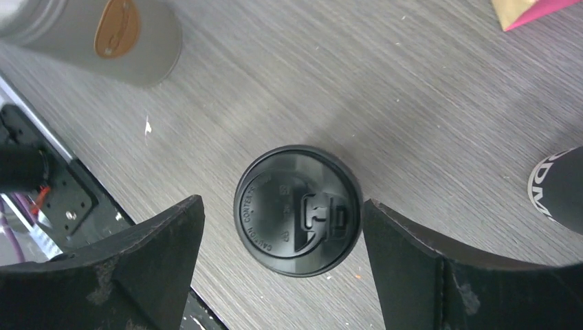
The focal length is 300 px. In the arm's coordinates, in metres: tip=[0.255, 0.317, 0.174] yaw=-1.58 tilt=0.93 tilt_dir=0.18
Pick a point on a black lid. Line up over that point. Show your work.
Black lid: pixel (298, 195)
Going straight down, the gripper lands at: (298, 199)
Gap right in the image ≈ 0.000 m
Gap up in the image ≈ 0.002 m
Image right, in the arm's axes = (cos(yaw), sin(yaw)) = (cos(-1.58), sin(-1.58)) = (-0.009, -1.000)
Image up, in the arm's axes = (-sin(yaw), cos(yaw)) = (1.000, -0.009)
Move = gap right × image right + gap up × image up = 0.000 × (-0.009, -1.000) + 0.002 × (1.000, -0.009) = (0.002, 0.000) m
Goal = tip + move = (0.255, 0.317) + (0.002, 0.000) = (0.257, 0.317) m
Distance to move = √(0.002² + 0.000²) = 0.002 m
Lined up before moving (within 0.02 m)? 0.002 < 0.02, so yes
